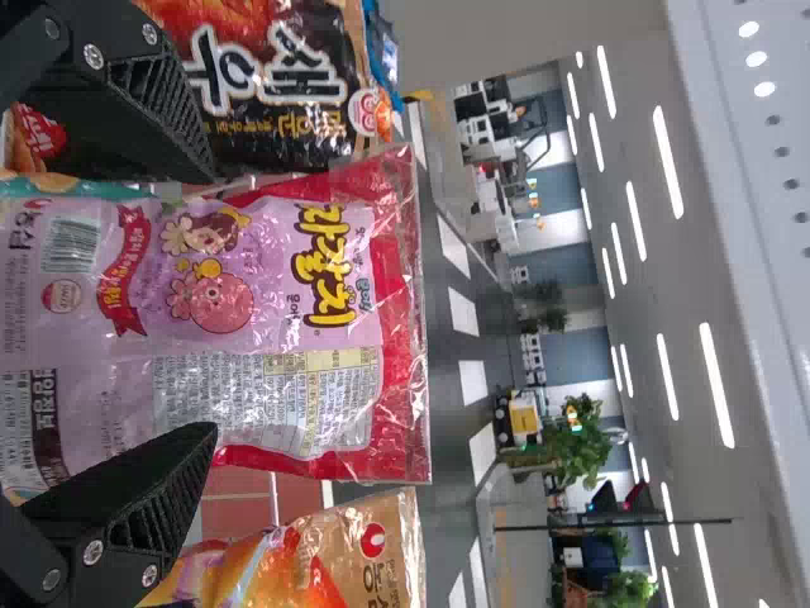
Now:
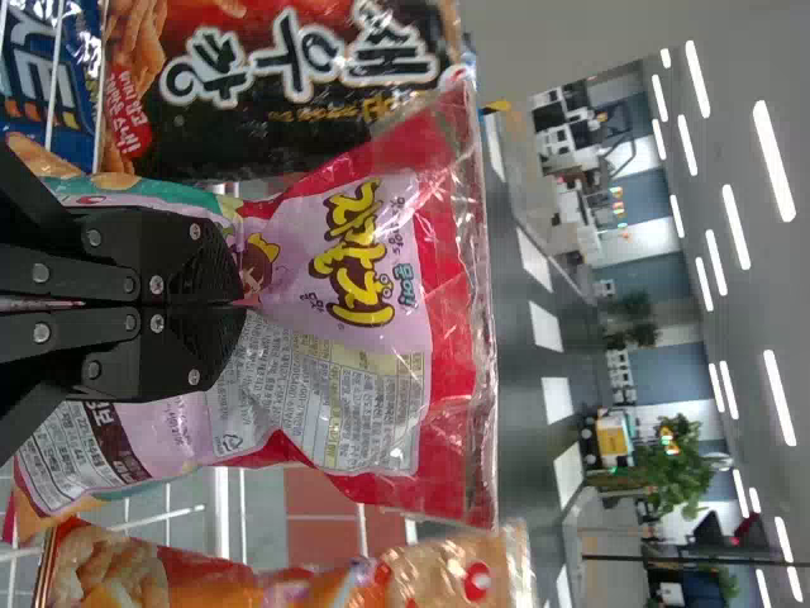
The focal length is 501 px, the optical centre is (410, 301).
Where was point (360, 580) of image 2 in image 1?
[271, 545]
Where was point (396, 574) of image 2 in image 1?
[303, 537]
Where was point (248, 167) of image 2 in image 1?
[167, 173]
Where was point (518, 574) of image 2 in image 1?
[408, 532]
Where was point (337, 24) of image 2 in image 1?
[253, 45]
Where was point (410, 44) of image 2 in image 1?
[322, 69]
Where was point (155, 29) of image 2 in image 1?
hidden
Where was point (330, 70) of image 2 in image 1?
[248, 87]
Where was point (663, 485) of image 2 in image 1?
[567, 459]
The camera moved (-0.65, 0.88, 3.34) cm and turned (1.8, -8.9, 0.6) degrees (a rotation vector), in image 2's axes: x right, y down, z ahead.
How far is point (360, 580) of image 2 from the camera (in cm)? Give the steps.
In image 1: (271, 545)
Lens distortion: small
Without the rotation = (271, 545) rotated by (-1.8, 8.9, -0.6) degrees = (353, 558)
Disparity in y = 558 - 580 = -22 px
Pixels from centre = 558 - 301 = 257 px
Depth = (focal length * move down - pixels from centre * move ahead) / disparity = (501 * 0.88 - 257 * 3.34) / (-22) = (440.88 - 858.38) / (-22) = -417.5 / (-22) = 19.0 cm
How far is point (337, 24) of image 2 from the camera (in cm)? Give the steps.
In image 1: (253, 45)
Lens distortion: small
Without the rotation = (253, 45) rotated by (-1.8, 8.9, -0.6) degrees = (334, 74)
Disparity in y = 74 - 24 = 50 px
Pixels from centre = 74 - 301 = -227 px
Depth = (focal length * move down - pixels from centre * move ahead) / disparity = (501 * 0.88 - (-227) * 3.34) / 50 = (440.88 - (-758.18)) / 50 = 1199.06 / 50 = 24.0 cm
